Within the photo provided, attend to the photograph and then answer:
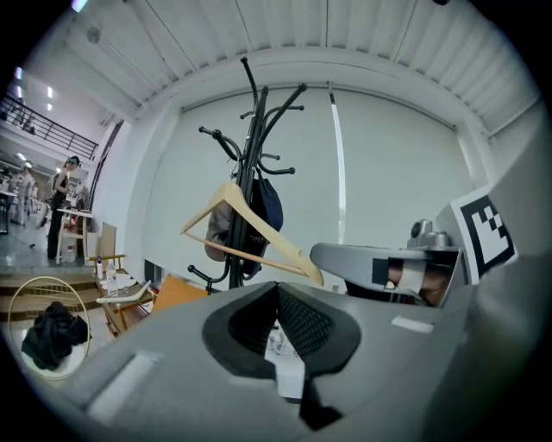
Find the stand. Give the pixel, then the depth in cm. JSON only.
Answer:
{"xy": [254, 147], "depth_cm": 33.7}

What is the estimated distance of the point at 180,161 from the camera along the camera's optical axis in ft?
3.358

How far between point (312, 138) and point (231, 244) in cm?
89.9

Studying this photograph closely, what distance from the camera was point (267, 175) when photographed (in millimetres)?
840

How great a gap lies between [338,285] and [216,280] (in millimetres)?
670

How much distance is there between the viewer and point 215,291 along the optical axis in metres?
0.797

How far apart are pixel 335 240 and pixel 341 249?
2.222 ft

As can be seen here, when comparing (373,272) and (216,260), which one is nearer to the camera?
(373,272)

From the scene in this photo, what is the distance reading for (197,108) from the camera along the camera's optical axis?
44.97 inches

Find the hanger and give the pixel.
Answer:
[269,229]

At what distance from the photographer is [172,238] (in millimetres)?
906

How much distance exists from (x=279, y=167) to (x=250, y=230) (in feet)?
2.060

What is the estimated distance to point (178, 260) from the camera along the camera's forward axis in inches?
34.21

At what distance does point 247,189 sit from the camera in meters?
0.325

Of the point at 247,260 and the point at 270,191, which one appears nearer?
the point at 247,260

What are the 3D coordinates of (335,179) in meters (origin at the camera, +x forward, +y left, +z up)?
(0.762, -0.374, 0.255)

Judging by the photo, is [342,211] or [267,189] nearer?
[267,189]

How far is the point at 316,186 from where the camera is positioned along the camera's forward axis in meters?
0.775

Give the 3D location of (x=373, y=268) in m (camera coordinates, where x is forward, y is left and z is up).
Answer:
(0.084, -0.075, -0.038)
